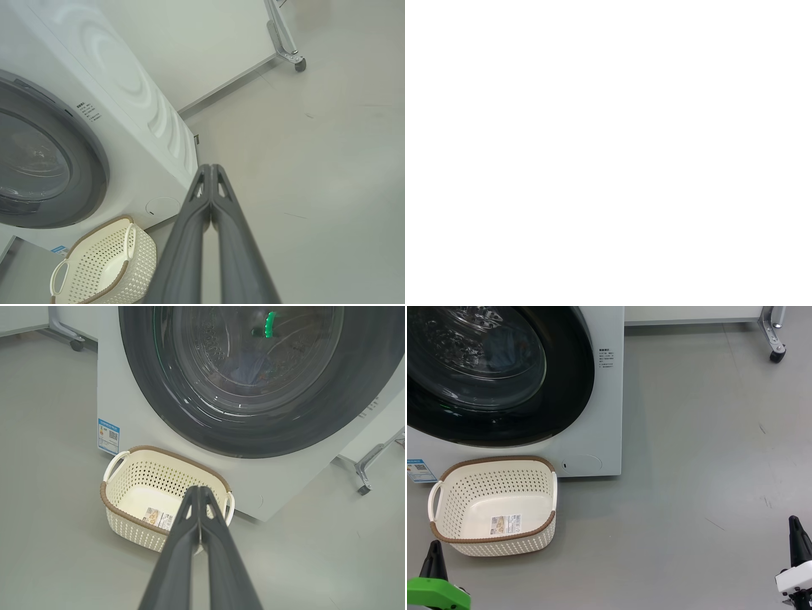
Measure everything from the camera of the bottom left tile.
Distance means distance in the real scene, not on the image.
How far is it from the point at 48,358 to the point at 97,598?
3.546 feet

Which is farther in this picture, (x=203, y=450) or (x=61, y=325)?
(x=61, y=325)

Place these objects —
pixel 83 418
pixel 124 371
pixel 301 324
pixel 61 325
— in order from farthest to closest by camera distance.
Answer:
pixel 61 325 → pixel 83 418 → pixel 124 371 → pixel 301 324

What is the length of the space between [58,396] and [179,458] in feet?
1.96

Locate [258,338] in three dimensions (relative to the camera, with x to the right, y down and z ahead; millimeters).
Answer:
(122, -259, 459)

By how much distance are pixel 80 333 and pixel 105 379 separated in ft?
2.60

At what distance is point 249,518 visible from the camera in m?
0.71

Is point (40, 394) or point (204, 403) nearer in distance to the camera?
point (204, 403)

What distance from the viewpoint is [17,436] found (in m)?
0.59

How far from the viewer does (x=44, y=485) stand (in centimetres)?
52.2

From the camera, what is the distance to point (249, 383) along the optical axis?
1.702ft

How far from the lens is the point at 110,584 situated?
42.2 cm

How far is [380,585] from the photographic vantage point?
70.3 centimetres

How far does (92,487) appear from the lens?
576 millimetres

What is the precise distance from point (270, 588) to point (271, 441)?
1.333 feet

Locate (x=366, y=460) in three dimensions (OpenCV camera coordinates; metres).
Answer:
(0.930, 0.016, 1.181)

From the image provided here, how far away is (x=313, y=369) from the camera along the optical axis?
41.5cm

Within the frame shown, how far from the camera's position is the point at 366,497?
112.5 centimetres

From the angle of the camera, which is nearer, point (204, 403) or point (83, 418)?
point (204, 403)

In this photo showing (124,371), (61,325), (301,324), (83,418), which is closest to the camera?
(301,324)

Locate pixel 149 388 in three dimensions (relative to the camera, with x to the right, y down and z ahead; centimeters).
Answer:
(-11.8, -15.5, 46.6)

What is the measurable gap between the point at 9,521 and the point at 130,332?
1.603ft

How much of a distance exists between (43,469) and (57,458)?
0.178 feet
